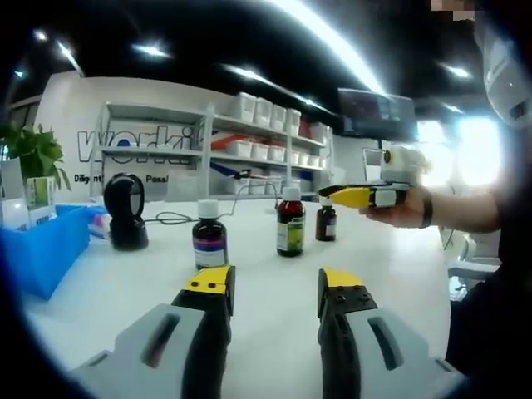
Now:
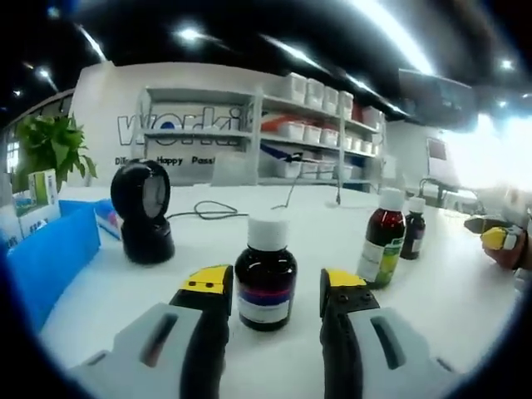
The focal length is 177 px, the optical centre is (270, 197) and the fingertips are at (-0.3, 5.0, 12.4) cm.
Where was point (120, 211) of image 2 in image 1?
[110, 211]
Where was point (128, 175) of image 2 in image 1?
[116, 185]
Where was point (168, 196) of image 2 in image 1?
[142, 202]
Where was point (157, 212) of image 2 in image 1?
[136, 211]
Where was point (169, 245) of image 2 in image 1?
[146, 239]
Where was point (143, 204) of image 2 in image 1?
[130, 204]
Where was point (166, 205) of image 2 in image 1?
[142, 208]
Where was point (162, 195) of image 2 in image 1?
[139, 201]
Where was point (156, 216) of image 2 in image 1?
[136, 214]
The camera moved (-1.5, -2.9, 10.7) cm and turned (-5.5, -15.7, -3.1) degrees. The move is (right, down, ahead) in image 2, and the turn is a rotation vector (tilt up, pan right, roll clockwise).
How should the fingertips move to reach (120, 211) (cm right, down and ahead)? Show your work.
Same point in image 1: (110, 211)
Lens distortion: too large to triangulate
Depth by eye ~ 16.4 cm
Right of the camera ~ -19.1 cm
Down from the camera ~ 1.8 cm
Offset = (right, down, depth) - fingertips = (-19.1, 1.8, 16.4) - (-0.3, 5.0, 12.4) = (-18.8, -3.2, 4.0) cm
Between the fingers? no
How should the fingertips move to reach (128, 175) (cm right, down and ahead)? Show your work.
Same point in image 1: (116, 185)
Lens distortion: too large to triangulate
Depth by eye ~ 15.8 cm
Right of the camera ~ -16.9 cm
Down from the camera ~ -2.6 cm
Offset = (right, down, depth) - fingertips = (-16.9, -2.6, 15.8) - (-0.3, 5.0, 12.4) = (-16.6, -7.6, 3.4) cm
Between the fingers? no
